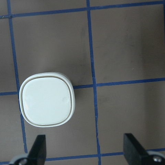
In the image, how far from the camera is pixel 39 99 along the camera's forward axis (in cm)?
38.3

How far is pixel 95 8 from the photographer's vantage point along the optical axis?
1.596ft

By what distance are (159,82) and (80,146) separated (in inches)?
13.20

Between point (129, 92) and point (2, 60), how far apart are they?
417mm

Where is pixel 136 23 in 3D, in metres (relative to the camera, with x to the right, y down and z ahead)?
(0.165, -0.184, 0.499)

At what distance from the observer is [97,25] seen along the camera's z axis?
493 millimetres

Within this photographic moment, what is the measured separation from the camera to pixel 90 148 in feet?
1.772

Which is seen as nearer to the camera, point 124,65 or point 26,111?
point 26,111

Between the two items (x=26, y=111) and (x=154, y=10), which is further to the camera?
(x=154, y=10)

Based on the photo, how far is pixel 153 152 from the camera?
1.820ft

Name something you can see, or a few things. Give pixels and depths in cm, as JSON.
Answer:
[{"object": "can", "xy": [46, 99], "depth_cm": 38.4}]

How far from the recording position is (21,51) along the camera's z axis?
48.6 cm

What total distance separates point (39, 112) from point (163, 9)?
478mm

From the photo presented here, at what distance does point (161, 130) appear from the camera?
0.548m

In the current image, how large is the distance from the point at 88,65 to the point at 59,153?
1.026 ft

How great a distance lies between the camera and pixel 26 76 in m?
0.497

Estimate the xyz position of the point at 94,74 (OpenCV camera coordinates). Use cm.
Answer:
(3.8, -2.6, 51.1)
